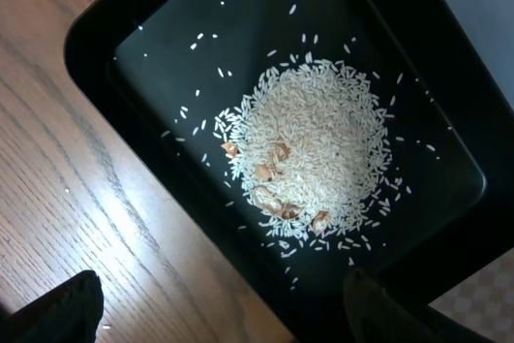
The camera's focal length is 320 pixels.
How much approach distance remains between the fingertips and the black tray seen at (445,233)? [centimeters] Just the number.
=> 12.0
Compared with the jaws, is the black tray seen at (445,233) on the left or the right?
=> right
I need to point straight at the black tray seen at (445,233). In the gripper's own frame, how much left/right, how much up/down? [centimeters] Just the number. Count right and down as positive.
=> 16.9, 6.9
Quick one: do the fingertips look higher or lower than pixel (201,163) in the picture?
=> lower
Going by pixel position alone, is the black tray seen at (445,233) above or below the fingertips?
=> above
